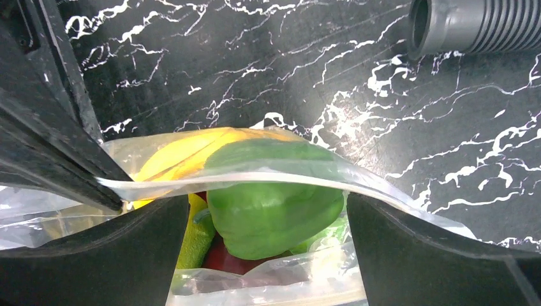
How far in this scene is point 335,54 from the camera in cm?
28.4

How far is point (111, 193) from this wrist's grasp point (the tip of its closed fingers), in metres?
0.074

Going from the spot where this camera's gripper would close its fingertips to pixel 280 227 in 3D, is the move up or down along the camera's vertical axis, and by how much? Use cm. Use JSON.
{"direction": "down", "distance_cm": 2.2}

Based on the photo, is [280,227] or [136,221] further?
[280,227]

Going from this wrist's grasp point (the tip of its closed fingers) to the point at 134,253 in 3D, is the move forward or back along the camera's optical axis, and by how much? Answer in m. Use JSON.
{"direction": "back", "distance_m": 0.060}

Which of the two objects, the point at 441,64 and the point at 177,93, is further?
the point at 177,93

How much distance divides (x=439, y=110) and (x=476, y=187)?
0.083 m

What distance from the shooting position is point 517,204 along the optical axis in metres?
0.261

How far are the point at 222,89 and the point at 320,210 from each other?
197mm

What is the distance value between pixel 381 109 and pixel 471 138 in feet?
0.292

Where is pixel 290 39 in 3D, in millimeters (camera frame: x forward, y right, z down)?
(291, 21, -122)

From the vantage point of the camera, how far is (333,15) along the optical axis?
11.12 inches

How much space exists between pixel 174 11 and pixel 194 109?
114 mm

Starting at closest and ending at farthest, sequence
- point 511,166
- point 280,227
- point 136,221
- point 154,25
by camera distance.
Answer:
point 136,221 < point 280,227 < point 511,166 < point 154,25

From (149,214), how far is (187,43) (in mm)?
262

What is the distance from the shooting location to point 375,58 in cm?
27.7

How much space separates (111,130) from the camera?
33.2 cm

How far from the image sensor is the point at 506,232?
264 mm

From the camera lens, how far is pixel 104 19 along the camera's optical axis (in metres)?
0.328

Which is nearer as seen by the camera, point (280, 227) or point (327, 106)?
point (280, 227)

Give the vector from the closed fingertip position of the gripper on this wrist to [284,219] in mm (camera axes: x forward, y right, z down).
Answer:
(6, 10, 17)

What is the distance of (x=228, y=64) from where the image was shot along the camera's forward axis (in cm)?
30.4

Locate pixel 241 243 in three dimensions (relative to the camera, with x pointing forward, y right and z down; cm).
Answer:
(16.1, -1.7, 5.1)

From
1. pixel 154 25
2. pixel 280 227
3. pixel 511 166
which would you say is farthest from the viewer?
pixel 154 25

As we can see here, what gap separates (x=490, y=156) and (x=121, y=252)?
31.5cm

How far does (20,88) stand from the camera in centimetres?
7.6

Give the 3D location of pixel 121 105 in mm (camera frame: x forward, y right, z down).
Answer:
(330, -179, -60)
